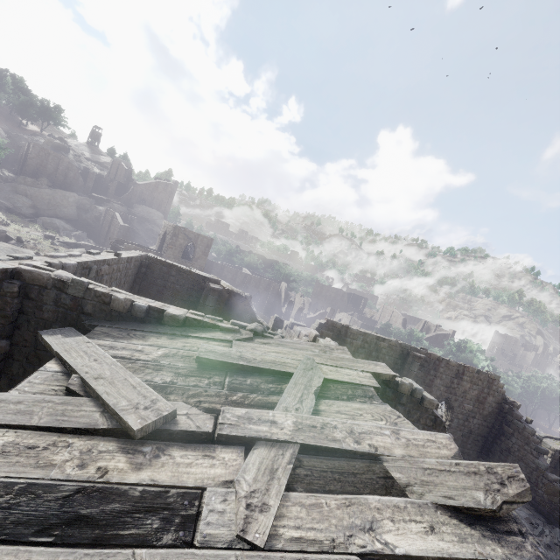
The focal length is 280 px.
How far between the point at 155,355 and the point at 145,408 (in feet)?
7.14

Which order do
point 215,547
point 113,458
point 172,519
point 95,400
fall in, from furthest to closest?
point 95,400, point 113,458, point 172,519, point 215,547

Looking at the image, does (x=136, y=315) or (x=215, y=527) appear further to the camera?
(x=136, y=315)

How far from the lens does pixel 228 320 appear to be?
17812 mm

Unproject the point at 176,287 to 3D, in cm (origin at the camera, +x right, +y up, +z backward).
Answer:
(-628, -45, -1697)

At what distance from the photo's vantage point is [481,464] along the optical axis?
4.28 metres

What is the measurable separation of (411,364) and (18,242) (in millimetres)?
45679

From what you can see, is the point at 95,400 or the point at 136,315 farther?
the point at 136,315

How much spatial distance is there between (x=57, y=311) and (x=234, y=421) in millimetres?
5984

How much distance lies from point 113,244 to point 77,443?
4033cm

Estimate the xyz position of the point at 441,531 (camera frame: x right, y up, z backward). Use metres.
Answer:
(2.08, -3.25, -3.62)

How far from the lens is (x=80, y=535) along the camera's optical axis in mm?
2951

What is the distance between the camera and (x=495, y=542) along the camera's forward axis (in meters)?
3.62

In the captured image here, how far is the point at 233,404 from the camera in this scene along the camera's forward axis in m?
5.30

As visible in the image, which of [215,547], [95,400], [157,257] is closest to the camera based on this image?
[215,547]

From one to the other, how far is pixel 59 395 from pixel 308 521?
14.5 feet

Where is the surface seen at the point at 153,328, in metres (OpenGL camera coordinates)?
(-3.42, -1.31, -7.57)

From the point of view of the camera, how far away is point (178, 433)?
425 cm

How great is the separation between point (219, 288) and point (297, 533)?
14284 mm

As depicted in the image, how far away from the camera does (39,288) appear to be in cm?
722

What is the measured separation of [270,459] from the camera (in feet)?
13.6

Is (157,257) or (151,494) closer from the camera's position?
(151,494)

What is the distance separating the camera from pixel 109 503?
3.29m
